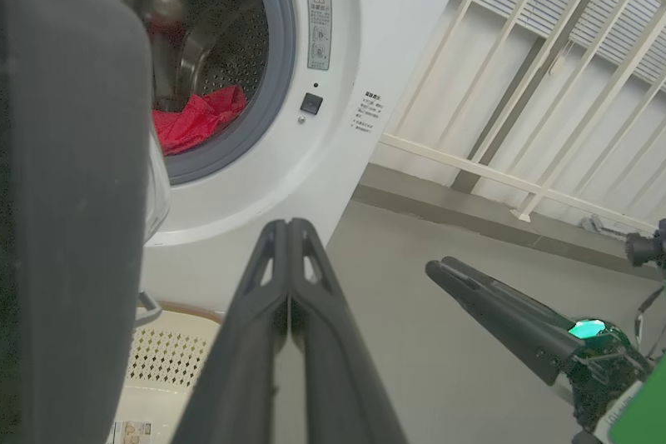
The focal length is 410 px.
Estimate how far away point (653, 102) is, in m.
1.333
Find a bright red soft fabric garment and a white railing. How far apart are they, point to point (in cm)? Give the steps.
Bright red soft fabric garment: at (211, 110), depth ~ 52.2 cm
White railing: at (633, 204), depth ~ 152.8 cm
Gap across the image ~ 144.6 cm
Depth gap = 152.8 - 52.2 = 100.6 cm
Total distance = sqrt(gap across the image**2 + depth gap**2) = sqrt(144.6**2 + 100.6**2) = 176.2 cm
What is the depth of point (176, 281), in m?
0.523
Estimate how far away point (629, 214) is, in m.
1.549
